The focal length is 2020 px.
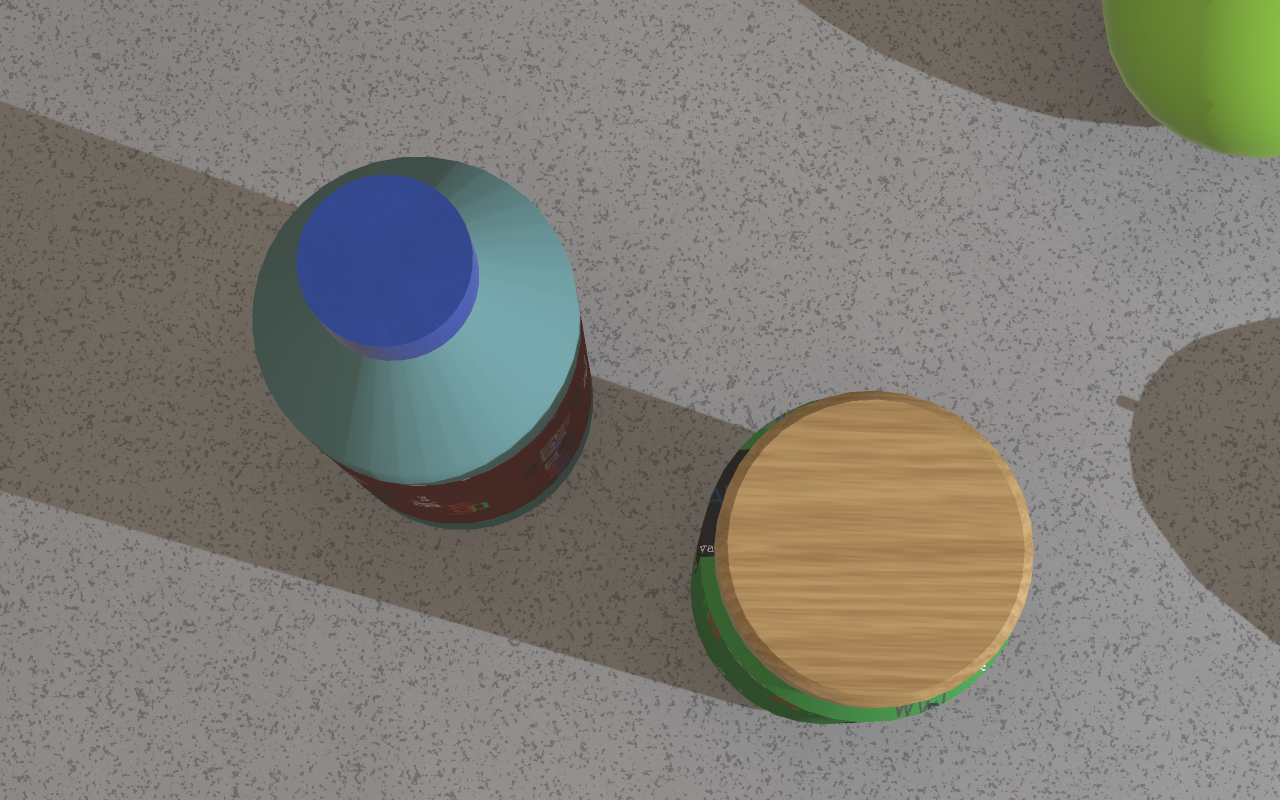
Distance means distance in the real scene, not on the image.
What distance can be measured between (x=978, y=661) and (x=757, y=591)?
0.041 m

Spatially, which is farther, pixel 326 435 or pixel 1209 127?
pixel 1209 127

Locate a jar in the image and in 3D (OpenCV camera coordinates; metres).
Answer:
(861,560), at (0.040, 0.029, 0.364)

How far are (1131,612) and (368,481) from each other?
188 millimetres

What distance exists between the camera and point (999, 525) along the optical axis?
1.196 feet

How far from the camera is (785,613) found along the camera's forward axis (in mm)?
362

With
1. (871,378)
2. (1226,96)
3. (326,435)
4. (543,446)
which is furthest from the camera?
(871,378)

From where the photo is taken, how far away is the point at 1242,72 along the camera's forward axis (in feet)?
1.447

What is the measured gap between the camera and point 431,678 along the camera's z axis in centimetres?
47.7

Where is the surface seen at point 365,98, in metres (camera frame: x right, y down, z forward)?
(-0.068, -0.075, 0.501)

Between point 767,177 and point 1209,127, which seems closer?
point 1209,127

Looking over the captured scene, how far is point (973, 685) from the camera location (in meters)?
0.477

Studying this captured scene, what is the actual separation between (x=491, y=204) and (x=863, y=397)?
7.8 cm

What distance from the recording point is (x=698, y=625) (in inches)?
17.94

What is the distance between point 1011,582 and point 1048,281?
0.483ft

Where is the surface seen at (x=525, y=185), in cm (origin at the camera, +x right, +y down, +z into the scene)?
(-2.8, -5.3, 49.7)

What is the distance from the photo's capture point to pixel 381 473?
0.383 metres

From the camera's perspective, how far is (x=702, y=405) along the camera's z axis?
1.600 ft
